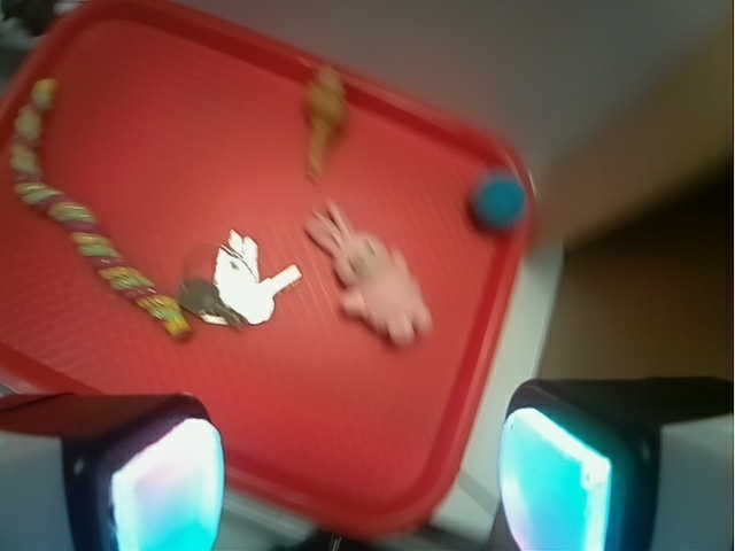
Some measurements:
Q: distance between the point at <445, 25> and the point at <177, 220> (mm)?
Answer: Looks like 228 mm.
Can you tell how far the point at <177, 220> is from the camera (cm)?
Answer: 26.5 cm.
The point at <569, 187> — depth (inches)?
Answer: Somewhere near 11.1 in.
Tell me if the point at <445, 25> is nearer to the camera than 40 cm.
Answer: yes
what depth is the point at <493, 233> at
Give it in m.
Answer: It's roughly 0.292 m from the lens.
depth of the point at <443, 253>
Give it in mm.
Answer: Its depth is about 284 mm.
